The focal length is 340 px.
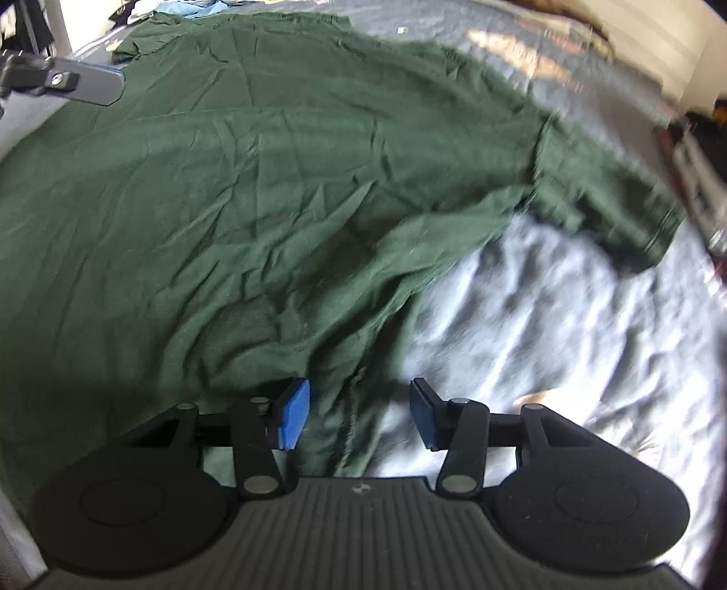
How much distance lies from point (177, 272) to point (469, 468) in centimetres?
16.5

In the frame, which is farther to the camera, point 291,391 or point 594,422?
point 594,422

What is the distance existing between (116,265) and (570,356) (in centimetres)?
27.4

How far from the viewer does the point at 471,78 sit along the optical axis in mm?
325

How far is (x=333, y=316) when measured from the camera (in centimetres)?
16.1

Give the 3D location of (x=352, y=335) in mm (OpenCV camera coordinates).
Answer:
(-3, 14, 162)

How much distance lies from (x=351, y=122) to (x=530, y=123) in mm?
197

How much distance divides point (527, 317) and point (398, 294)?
3.21 inches

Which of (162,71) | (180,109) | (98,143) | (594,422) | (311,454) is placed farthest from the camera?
(162,71)

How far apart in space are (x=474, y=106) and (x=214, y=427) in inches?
13.16

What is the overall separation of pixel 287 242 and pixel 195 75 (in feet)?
0.893

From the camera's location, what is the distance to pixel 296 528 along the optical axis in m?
0.047

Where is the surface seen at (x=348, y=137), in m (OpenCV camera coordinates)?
(-0.008, -0.123, 0.223)

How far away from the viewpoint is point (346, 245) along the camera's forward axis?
0.185m

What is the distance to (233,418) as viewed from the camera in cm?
8.4

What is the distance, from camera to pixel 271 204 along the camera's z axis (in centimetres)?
19.3

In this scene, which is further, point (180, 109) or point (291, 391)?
point (180, 109)

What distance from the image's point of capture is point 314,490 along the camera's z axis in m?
0.057

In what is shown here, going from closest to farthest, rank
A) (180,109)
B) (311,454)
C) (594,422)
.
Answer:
(311,454)
(594,422)
(180,109)

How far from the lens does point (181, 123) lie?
0.689 feet

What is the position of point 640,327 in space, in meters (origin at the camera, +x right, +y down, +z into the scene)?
(0.212, 0.015, 0.189)

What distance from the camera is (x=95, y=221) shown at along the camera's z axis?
16.7 cm
